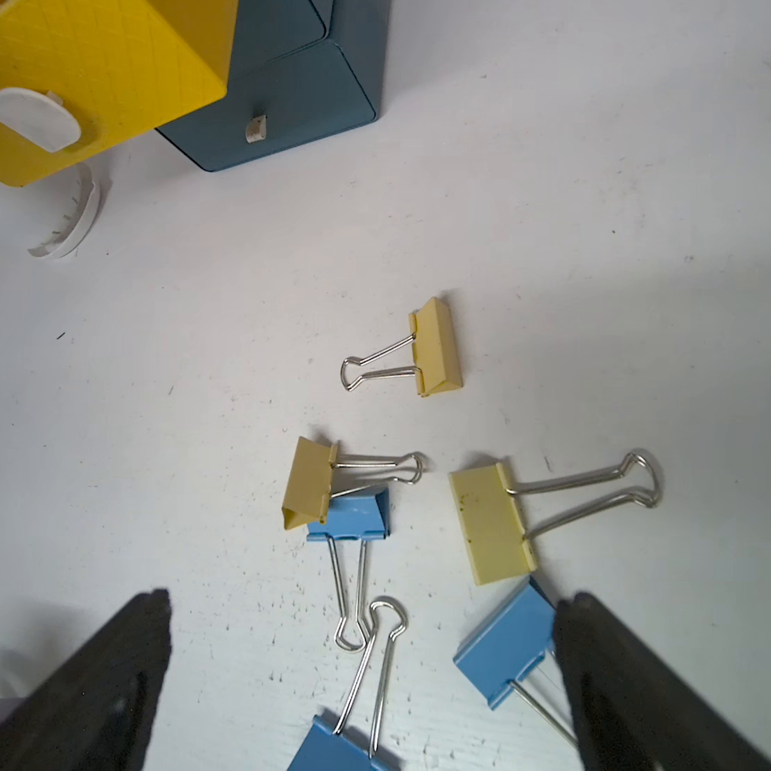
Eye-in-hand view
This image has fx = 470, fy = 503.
- In the camera image, which side of the yellow clip near x=437, y=371 is the gripper on: left or right?
A. left B. right
- A.
- Which side of the image should the blue clip near x=507, y=647 move toward to become horizontally centred?
A. left B. right
- A.
- The blue clip near x=507, y=647 doesn't move. Which direction in the frame, up or down, does the yellow clip near x=437, y=371 have to travel to reach it?
A. up B. down
- B.
